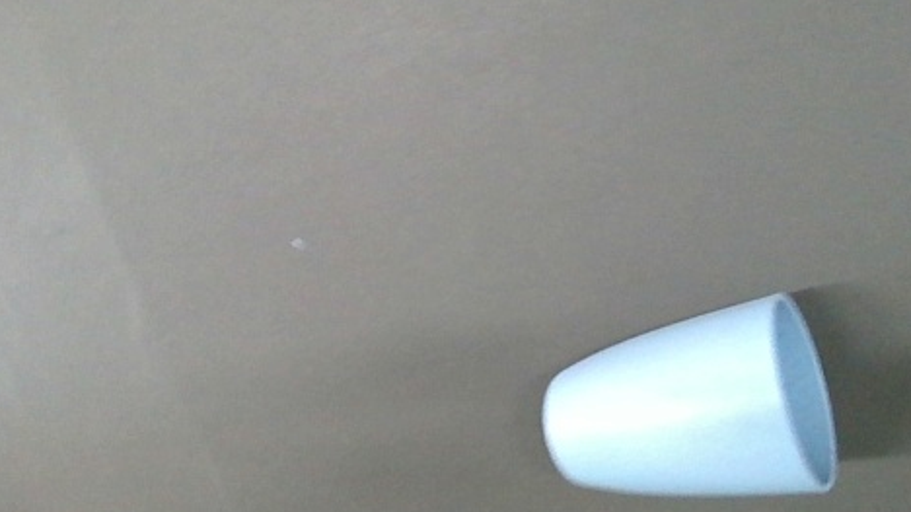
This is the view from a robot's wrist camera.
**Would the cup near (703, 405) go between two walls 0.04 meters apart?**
No

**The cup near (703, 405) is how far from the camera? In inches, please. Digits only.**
11.1

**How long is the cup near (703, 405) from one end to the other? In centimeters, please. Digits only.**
11.7

